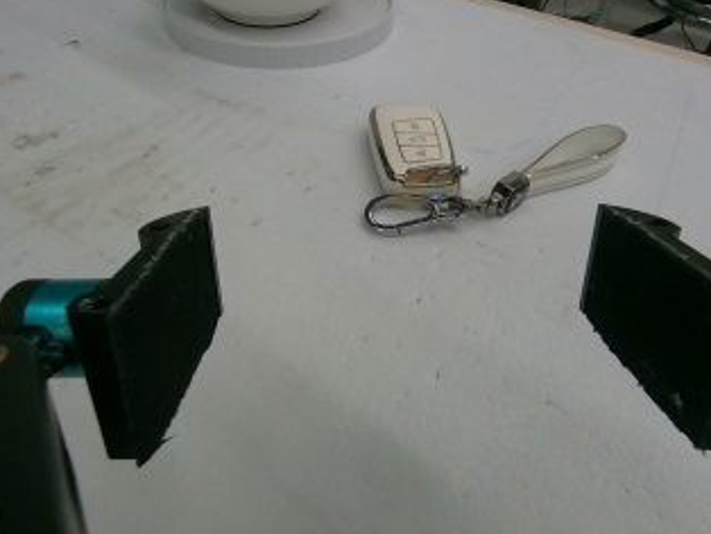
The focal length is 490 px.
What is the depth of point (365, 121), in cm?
27.7
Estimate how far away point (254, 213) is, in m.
0.222
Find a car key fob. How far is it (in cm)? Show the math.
Pixel: (417, 168)
Edge pixels: (373, 148), (452, 151)
Apparent size = sqrt((452 - 373)**2 + (151 - 148)**2) = 79 px
Physical size ~ 3.8 cm
Distance = focal length * physical size / apparent size = 490 * 3.8 / 79 = 23.6 cm
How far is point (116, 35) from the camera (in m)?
0.339
